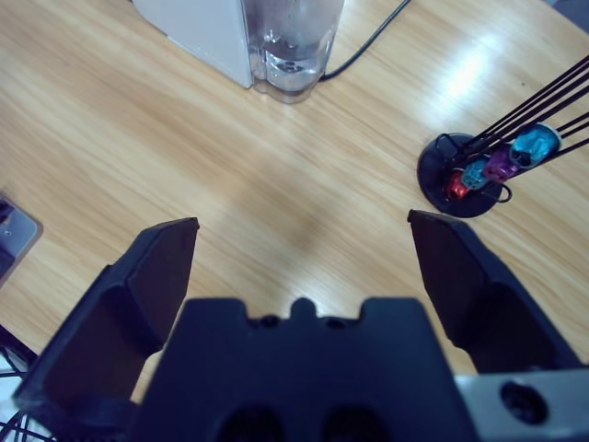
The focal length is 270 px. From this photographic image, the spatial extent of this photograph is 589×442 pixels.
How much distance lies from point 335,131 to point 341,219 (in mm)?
115

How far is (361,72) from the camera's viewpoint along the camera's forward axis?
36.3 cm

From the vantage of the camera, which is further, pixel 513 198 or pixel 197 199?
pixel 513 198

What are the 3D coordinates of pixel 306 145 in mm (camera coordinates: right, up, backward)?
(6, 111, -342)

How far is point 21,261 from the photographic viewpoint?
0.291 metres

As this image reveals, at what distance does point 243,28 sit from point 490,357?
311mm

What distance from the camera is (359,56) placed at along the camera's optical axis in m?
0.366

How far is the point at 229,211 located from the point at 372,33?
312mm

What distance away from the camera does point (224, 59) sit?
311mm

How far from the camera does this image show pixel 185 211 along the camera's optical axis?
12.45 inches

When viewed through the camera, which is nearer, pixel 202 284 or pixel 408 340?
pixel 408 340

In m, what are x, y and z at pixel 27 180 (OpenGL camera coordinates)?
(-0.316, 0.062, -0.305)

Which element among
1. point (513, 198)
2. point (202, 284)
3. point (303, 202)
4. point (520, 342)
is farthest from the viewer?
point (513, 198)

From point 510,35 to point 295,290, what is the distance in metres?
0.487

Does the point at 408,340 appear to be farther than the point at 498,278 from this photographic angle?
No

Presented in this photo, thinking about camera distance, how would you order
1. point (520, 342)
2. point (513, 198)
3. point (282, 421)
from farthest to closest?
1. point (513, 198)
2. point (520, 342)
3. point (282, 421)

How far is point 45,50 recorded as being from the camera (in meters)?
0.329

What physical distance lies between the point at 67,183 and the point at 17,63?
18.3 centimetres

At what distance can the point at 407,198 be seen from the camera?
0.343m

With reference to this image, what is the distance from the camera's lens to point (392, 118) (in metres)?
0.357

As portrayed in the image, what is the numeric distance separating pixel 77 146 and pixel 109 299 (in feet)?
1.131

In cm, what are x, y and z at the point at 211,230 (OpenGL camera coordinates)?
(-10.5, 0.4, -31.5)

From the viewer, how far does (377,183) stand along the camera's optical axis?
34.3 cm
